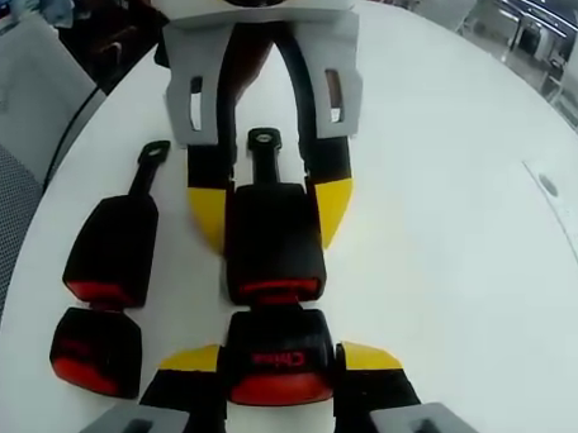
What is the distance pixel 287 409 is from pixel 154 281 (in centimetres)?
11.1

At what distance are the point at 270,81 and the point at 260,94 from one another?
0.121 feet

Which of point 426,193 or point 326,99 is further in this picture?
point 426,193

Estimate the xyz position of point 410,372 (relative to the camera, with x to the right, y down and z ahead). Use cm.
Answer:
(7.3, 9.0, 12.7)

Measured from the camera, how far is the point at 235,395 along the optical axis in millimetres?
97

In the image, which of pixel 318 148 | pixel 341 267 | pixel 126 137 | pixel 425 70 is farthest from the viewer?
pixel 425 70

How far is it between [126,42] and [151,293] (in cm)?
154.9

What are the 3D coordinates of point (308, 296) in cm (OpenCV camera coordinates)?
(1.1, 4.2, 13.5)

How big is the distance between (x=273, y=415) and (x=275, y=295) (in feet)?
0.216

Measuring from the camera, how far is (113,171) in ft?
0.696

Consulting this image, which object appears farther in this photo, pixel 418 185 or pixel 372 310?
pixel 418 185

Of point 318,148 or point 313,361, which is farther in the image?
point 318,148

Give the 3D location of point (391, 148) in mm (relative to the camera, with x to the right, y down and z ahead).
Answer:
(96, -64, 235)

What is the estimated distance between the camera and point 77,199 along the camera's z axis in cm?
19.0

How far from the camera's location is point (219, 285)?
0.155 m

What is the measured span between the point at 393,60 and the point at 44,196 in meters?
0.525

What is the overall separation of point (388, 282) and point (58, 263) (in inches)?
9.57

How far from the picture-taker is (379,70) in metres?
0.342

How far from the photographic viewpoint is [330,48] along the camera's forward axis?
10.4cm

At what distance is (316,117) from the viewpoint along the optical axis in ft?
0.397

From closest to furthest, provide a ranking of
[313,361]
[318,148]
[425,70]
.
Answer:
[313,361]
[318,148]
[425,70]

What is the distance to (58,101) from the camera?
0.760 feet

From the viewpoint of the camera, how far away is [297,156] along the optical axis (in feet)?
0.732
